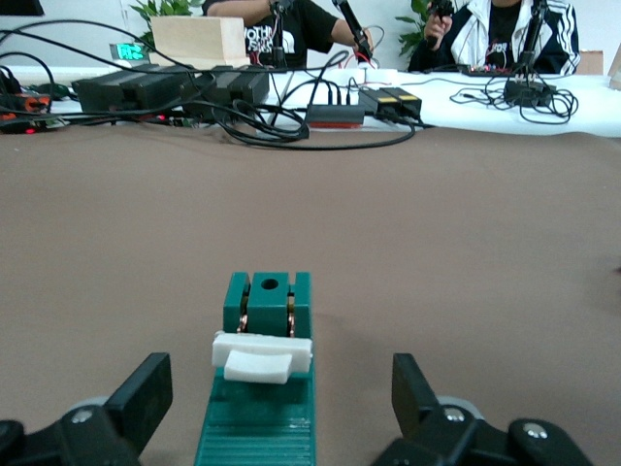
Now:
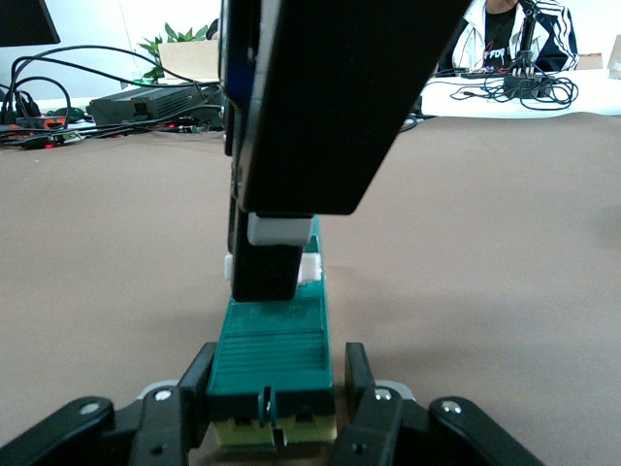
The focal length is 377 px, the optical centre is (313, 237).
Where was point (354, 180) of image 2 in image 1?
moved
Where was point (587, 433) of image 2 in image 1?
out of view
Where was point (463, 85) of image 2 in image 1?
[464, 86]
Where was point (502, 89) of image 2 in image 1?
[502, 96]
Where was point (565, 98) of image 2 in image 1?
[564, 111]
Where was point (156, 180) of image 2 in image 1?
[143, 185]
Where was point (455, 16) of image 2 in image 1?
moved
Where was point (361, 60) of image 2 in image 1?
moved
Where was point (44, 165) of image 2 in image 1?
[24, 156]
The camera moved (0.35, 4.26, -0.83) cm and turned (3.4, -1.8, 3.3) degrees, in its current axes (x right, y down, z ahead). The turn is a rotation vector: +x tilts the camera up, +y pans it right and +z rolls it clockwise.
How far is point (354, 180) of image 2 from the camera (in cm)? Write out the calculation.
In image 1: it moved, so can't triangulate
Depth by eye ≈ 10.5 cm
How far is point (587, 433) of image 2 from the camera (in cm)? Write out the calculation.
In image 1: out of view, so can't triangulate
Depth by eye ≈ 13.4 cm
